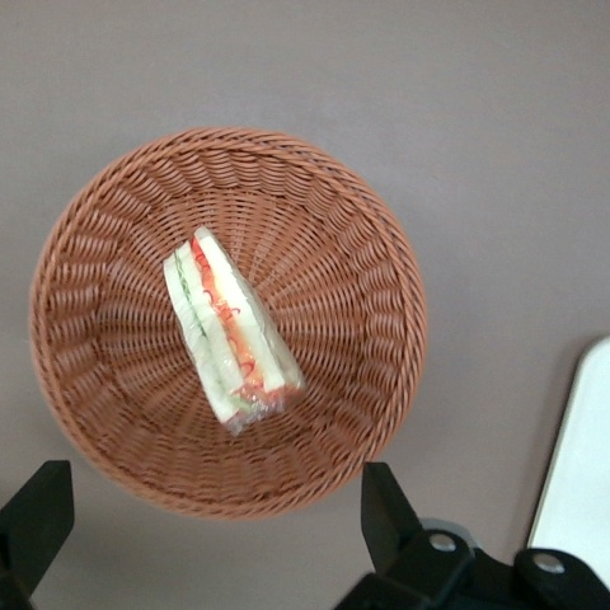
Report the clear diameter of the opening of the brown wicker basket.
274 mm
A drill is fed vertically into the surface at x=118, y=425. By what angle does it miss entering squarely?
58°
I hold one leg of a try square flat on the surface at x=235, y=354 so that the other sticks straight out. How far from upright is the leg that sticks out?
44°
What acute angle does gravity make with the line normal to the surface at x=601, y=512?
0°
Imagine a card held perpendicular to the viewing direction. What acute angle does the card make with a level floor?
8°
